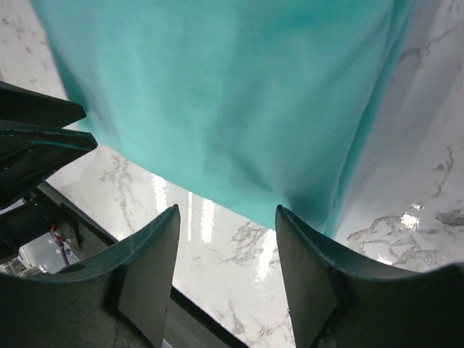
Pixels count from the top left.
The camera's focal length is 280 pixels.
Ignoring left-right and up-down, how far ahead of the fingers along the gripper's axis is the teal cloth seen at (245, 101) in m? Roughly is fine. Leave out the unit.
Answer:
0.05
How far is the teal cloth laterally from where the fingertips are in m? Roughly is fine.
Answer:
right 0.01
